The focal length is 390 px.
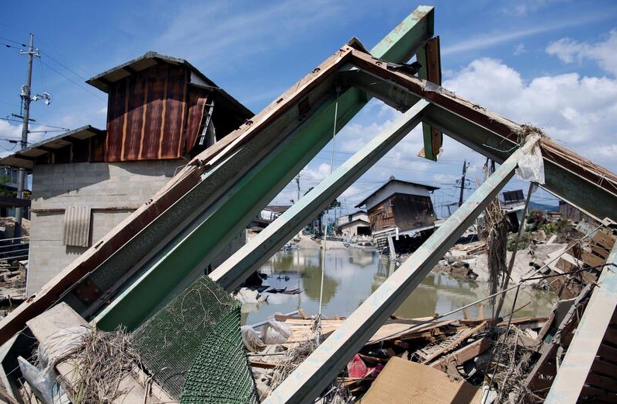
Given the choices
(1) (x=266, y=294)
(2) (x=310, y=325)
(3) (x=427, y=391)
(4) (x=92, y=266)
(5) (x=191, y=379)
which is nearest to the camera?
(5) (x=191, y=379)

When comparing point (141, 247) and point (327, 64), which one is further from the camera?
point (327, 64)

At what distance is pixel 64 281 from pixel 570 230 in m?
22.3

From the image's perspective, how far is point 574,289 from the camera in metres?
5.34

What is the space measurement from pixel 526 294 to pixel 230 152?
57.0ft

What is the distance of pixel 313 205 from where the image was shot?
3.04m

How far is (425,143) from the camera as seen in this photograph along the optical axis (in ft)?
21.1

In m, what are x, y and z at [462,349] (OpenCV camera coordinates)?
(1.79, 1.71, 4.61)

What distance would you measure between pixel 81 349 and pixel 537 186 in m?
3.15

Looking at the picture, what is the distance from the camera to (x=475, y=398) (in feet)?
11.8

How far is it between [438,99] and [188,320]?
2.63 m

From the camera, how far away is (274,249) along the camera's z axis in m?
3.09

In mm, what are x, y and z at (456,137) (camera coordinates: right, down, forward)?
(1325, -580, 3533)

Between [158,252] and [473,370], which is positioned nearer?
[158,252]

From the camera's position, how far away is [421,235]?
114 feet

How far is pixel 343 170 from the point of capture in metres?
3.16

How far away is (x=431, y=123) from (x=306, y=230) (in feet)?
186

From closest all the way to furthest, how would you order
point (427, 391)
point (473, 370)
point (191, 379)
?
point (191, 379) < point (427, 391) < point (473, 370)

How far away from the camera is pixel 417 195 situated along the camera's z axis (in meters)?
35.3

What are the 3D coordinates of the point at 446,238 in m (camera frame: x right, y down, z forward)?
(0.84, 0.22, 2.39)

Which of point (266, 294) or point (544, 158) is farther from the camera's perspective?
point (266, 294)

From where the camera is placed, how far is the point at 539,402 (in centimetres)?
364

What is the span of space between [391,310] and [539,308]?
47.8 feet
